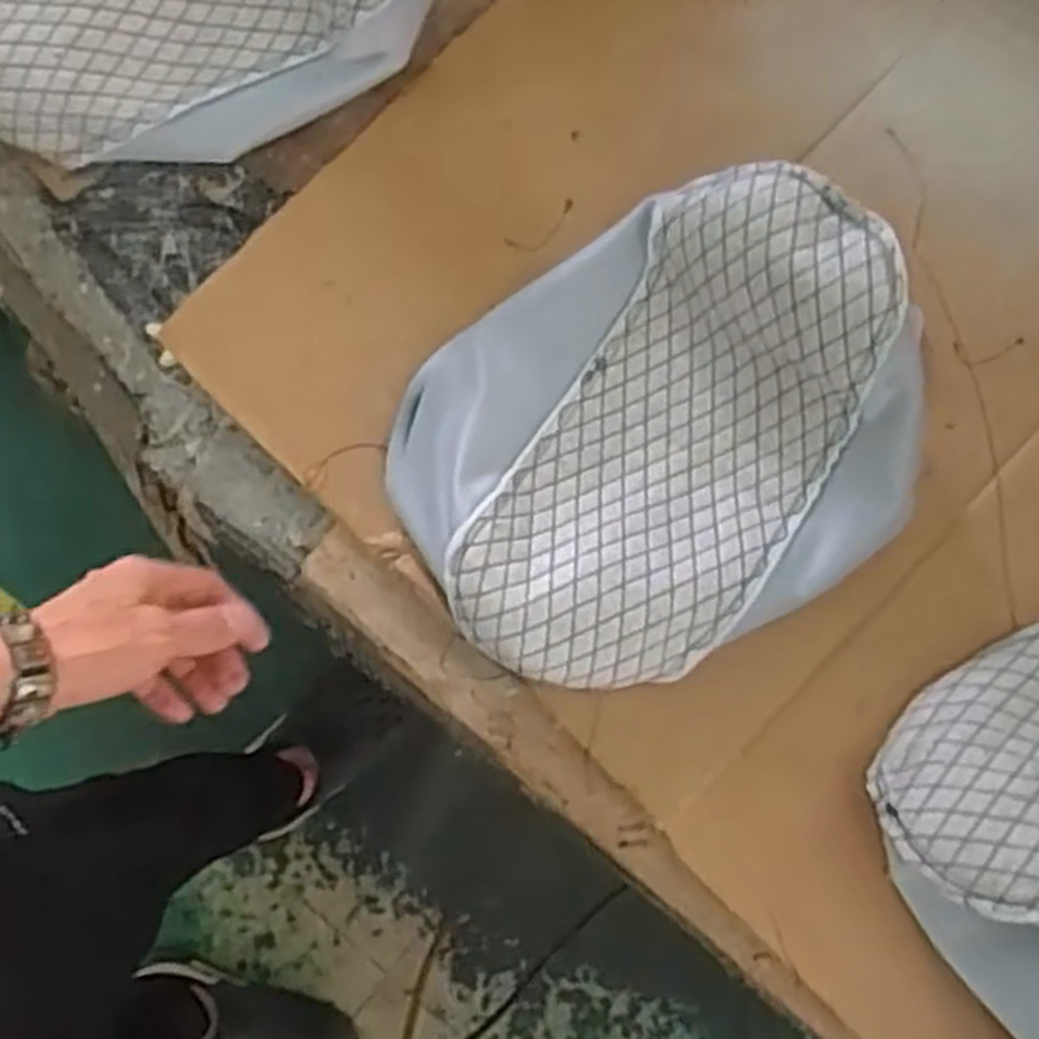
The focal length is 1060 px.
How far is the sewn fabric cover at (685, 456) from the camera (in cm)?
56.3
